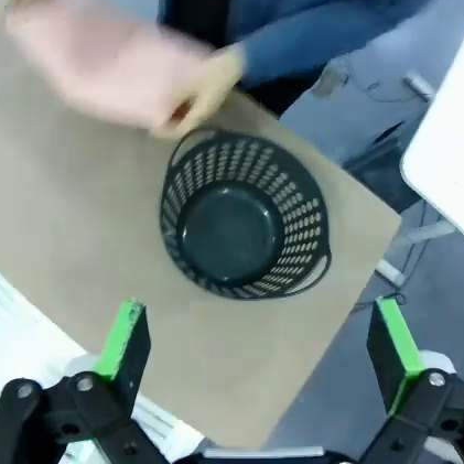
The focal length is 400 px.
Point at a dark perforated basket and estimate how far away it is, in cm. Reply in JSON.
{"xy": [244, 216], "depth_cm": 76.5}
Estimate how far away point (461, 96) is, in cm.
94.2
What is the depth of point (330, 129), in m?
1.861
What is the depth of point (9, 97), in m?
0.734
